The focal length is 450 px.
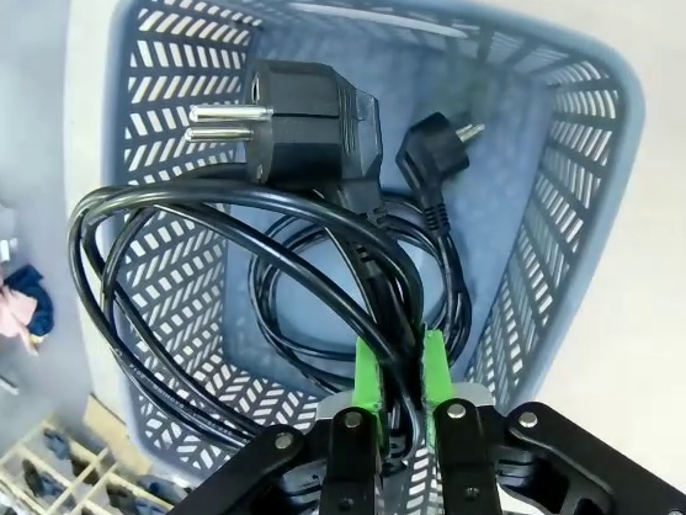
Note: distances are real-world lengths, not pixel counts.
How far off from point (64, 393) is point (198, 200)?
2.828 m

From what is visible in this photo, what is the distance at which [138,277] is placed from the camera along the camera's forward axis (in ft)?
0.801

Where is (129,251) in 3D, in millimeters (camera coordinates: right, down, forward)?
(-119, -3, 231)

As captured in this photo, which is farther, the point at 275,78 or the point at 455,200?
the point at 455,200

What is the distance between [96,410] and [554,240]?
2.666 m

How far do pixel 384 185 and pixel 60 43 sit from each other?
5.764 feet

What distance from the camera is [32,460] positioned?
1984mm

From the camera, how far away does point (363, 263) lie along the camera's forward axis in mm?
129

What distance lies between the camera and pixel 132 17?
167mm

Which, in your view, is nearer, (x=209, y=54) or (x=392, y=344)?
(x=392, y=344)

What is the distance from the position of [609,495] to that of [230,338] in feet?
1.108

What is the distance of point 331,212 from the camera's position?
0.114m

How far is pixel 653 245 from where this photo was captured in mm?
251

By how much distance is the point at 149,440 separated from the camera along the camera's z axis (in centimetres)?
28.9

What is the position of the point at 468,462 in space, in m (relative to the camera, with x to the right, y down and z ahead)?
(0.027, 0.043, 0.085)

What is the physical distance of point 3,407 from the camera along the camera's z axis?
2.741 m

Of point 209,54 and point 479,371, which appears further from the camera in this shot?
point 479,371

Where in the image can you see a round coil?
(88, 283)
